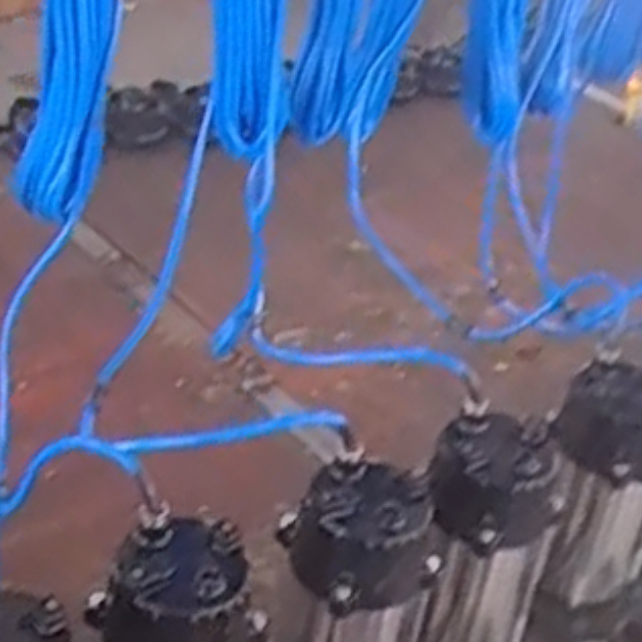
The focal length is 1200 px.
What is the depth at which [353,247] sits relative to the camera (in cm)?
160.6

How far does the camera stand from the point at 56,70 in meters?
0.860

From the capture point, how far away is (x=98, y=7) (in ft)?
2.782

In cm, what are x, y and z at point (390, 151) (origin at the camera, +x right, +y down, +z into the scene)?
(9.8, -24.2, 171.5)

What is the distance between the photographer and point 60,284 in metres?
1.292

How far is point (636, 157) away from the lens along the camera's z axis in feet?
6.815

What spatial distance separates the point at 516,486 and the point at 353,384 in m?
0.475

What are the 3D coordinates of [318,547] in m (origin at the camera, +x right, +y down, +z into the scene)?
(-0.002, 0.150, 0.805)

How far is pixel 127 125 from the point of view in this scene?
5.549ft

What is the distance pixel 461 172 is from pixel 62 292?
0.689m

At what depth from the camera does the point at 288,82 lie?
0.984 m

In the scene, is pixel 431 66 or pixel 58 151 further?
pixel 431 66

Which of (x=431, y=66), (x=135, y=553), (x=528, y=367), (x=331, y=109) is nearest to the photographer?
(x=135, y=553)

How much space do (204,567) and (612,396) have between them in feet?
1.295

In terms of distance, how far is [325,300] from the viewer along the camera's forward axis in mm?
1611

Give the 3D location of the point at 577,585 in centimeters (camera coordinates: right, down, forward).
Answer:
(21.3, 22.0, 103.4)

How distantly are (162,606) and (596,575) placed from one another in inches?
18.10

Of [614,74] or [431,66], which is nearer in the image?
[614,74]

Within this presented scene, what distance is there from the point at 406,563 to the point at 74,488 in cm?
41.0

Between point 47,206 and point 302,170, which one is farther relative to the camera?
point 302,170

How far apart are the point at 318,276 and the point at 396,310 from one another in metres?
0.131

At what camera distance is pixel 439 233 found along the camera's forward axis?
166.8 cm

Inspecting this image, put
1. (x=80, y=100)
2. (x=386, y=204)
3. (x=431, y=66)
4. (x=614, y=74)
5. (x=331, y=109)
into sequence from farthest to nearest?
(x=431, y=66) > (x=386, y=204) > (x=614, y=74) > (x=331, y=109) > (x=80, y=100)
